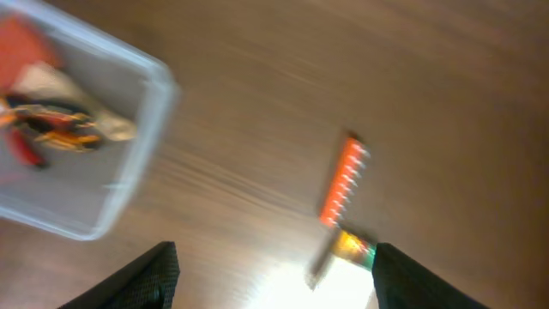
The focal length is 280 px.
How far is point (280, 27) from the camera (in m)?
0.36
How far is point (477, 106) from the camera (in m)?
0.40
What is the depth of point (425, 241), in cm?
41.5
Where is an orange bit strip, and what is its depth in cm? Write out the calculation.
Position in the image: (349, 163)
Edge pixels: (328, 226), (359, 142)
Size in pixels = sqrt((359 - 328)^2 + (226 - 142)^2) = 90 px
Actual size: about 12.3 cm
Depth = focal length * actual size / size in pixels = 280 * 12.3 / 90 = 38.3 cm
